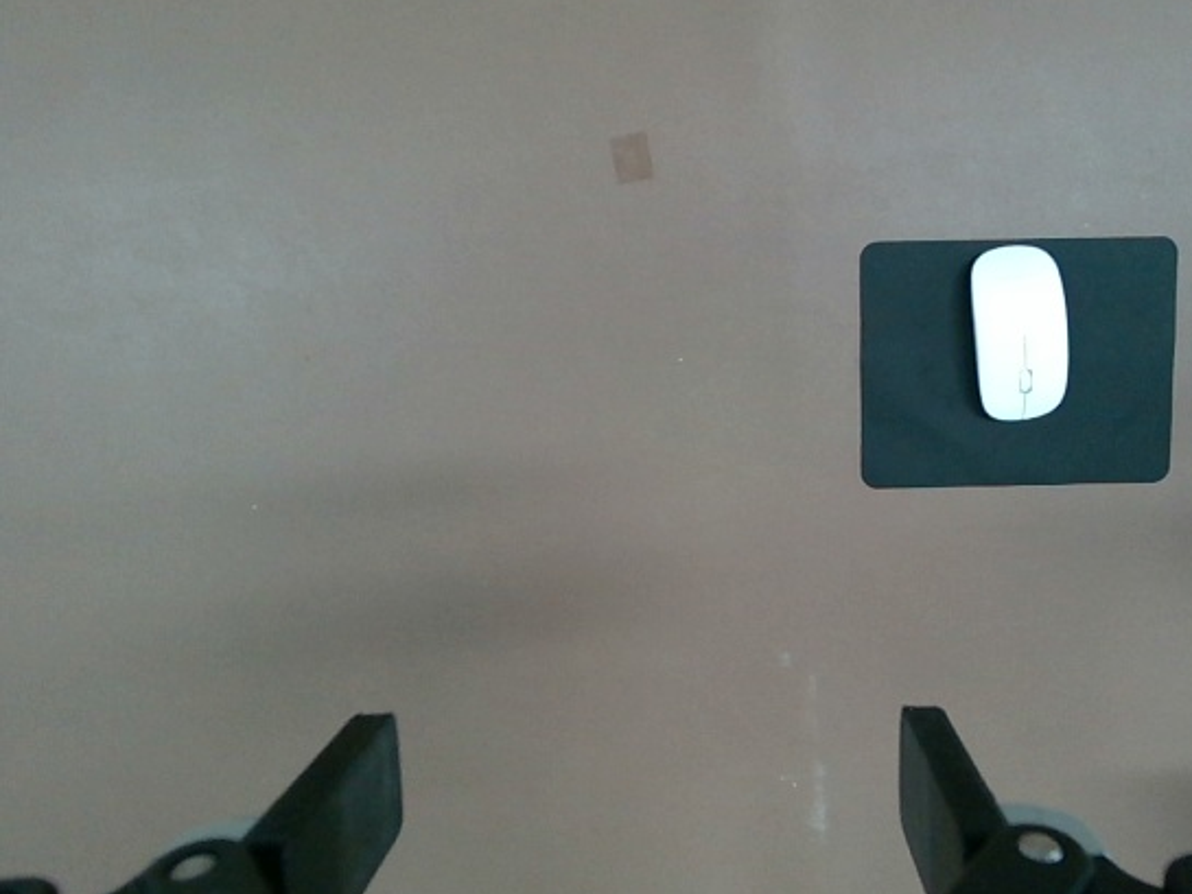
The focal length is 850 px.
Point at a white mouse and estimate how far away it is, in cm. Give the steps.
Position in the image: (1018, 291)
Opposite edges: (1013, 245), (1028, 419)
Size in the image = √((1028 − 1013)² + (419 − 245)²) = 175 px
Real size ≈ 11.3 cm
Depth = focal length × real size ÷ size in the image = 850 × 11.3 ÷ 175 = 54.9 cm
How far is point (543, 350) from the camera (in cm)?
55.6
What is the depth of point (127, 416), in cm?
56.4
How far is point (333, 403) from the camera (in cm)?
56.2
